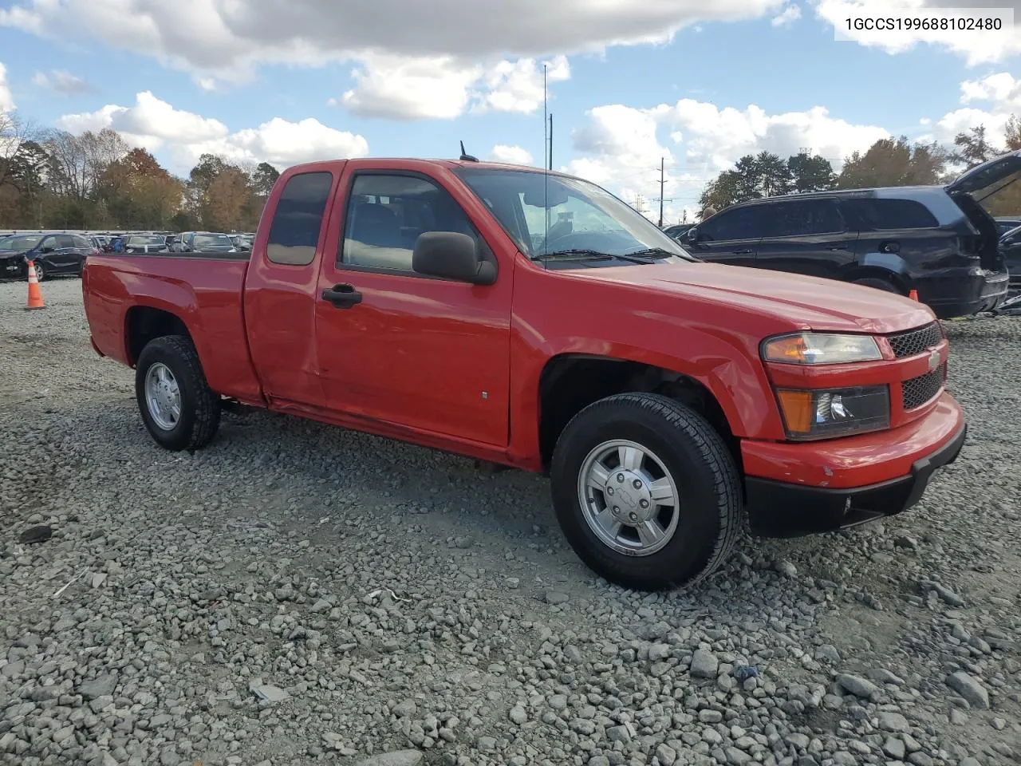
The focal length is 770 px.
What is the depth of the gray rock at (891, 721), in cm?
232.2
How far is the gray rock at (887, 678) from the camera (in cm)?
254.3
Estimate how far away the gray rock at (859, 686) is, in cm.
249.2
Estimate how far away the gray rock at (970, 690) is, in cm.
245.9
